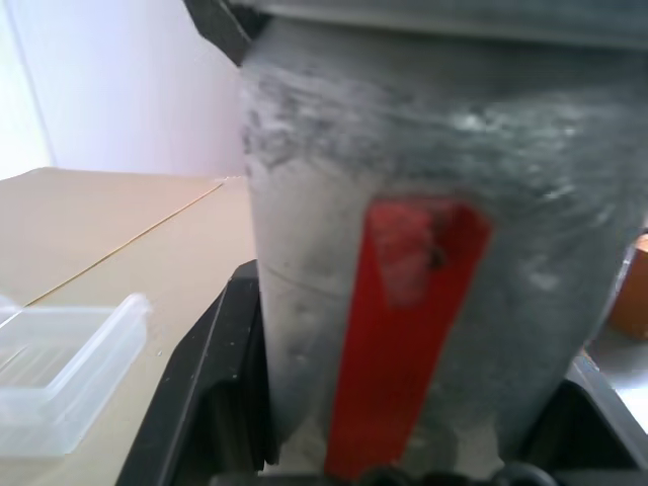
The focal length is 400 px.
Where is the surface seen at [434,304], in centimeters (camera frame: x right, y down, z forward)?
(1.5, 0.9, 5.7)

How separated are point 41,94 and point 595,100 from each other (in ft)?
3.204

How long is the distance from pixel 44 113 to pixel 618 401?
0.984 meters

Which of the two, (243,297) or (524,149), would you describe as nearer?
(524,149)

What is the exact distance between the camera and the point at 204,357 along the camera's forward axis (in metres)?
0.060

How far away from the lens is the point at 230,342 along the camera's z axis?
0.199ft

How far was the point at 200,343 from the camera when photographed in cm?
6.1

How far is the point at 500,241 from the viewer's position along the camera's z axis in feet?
0.174

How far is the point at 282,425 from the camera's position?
0.063 meters

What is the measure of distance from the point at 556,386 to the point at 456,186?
1.42 inches

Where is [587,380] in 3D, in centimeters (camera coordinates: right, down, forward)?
(4.0, 2.1, 6.0)

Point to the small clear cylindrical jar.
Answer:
(436, 263)

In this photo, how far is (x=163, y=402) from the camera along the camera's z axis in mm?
56

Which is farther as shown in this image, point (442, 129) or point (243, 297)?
point (243, 297)

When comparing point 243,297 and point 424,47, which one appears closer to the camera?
point 424,47

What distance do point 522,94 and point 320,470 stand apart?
0.198 ft

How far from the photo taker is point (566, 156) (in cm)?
4.9

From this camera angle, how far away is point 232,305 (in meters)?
0.067
